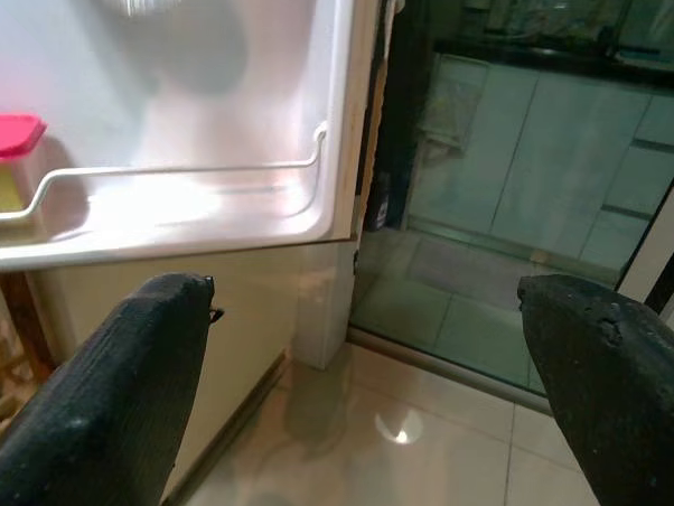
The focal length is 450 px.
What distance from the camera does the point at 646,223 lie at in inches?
34.17

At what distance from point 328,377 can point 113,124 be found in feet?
2.92

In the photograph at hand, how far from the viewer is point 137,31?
0.904ft

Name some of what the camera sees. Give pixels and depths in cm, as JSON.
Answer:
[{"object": "pink-lidded container", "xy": [3, 155], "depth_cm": 26.3}]

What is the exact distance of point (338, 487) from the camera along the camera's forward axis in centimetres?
87.6

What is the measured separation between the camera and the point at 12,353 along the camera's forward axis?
0.48 metres

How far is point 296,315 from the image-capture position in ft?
3.34

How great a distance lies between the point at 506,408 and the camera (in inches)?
40.18

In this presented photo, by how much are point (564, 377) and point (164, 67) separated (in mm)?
295

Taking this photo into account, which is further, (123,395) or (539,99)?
(539,99)

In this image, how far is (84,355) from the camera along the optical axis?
0.07 meters

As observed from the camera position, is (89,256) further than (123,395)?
Yes

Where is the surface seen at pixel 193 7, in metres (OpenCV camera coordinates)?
(-0.089, -0.153, 0.276)

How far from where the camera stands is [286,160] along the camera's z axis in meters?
0.34

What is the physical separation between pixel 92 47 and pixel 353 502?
33.61 inches

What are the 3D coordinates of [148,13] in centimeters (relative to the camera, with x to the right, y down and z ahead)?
(-11.6, -14.7, 27.2)

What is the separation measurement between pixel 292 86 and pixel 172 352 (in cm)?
27.0

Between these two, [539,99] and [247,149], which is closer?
[247,149]
